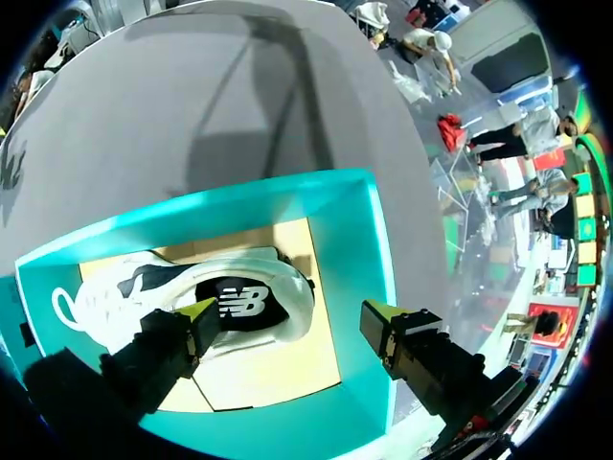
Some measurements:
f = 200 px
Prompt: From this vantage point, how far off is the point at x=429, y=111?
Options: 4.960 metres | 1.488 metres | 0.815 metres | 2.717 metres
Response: 1.488 metres

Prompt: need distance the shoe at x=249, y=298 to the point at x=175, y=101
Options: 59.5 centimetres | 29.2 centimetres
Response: 29.2 centimetres

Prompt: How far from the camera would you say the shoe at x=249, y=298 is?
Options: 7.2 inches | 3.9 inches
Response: 7.2 inches

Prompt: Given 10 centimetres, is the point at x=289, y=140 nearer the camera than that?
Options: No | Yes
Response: No

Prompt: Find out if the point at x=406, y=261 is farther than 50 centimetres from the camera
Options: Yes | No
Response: No

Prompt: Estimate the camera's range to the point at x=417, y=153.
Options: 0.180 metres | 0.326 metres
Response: 0.326 metres

